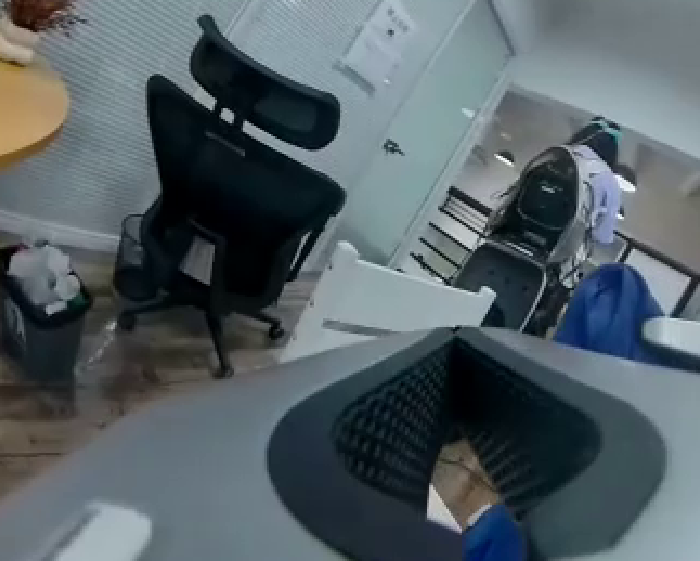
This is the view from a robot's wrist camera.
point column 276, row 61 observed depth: 1.25 m
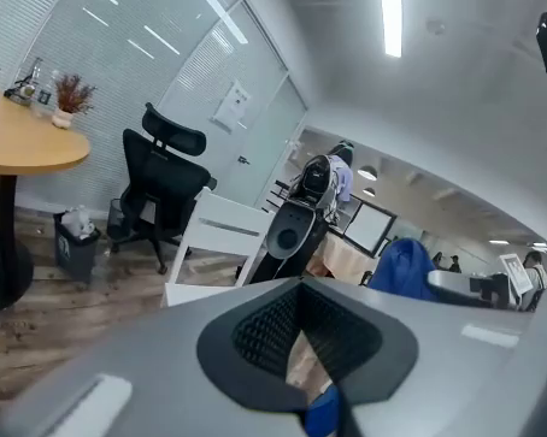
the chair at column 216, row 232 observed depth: 0.76 m
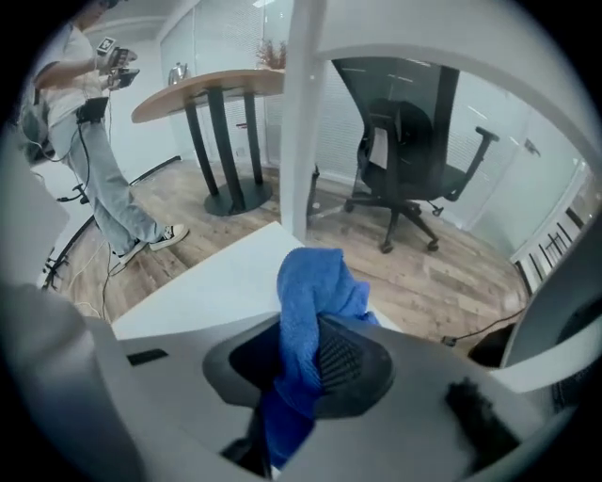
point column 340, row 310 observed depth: 0.10 m
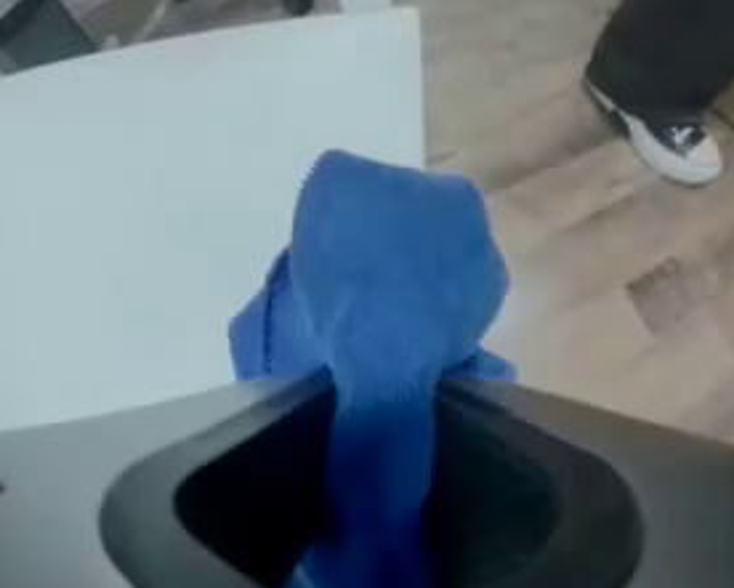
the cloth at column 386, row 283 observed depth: 0.10 m
